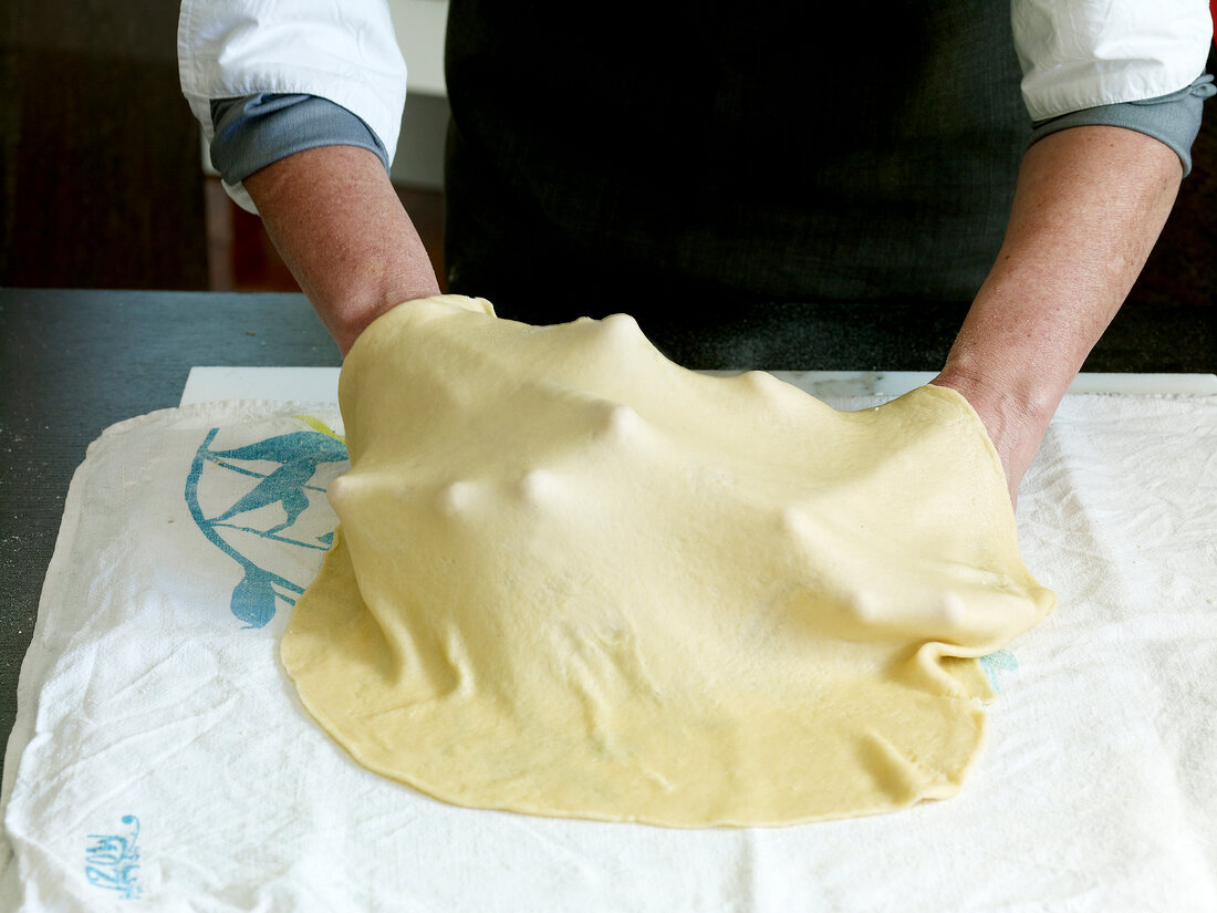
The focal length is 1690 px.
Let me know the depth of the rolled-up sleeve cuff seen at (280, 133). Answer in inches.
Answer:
44.3
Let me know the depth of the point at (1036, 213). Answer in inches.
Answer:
43.9
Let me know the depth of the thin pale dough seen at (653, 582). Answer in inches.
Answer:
36.9
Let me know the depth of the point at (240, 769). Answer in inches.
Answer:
36.3
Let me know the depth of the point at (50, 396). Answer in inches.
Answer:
50.3
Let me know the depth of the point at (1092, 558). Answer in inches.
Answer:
42.8
